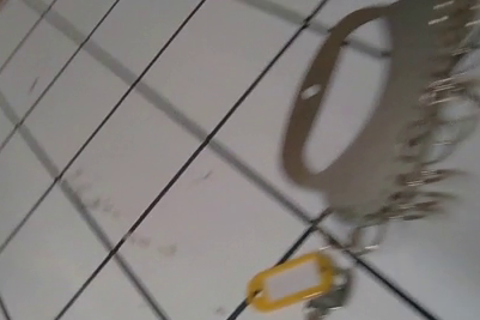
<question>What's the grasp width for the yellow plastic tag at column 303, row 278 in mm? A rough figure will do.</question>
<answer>22 mm</answer>
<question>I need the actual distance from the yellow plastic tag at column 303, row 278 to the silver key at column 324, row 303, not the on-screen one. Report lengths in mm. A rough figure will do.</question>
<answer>18 mm</answer>
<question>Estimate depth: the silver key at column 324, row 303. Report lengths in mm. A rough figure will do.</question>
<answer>238 mm</answer>
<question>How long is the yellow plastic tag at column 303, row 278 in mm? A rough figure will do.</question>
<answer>50 mm</answer>
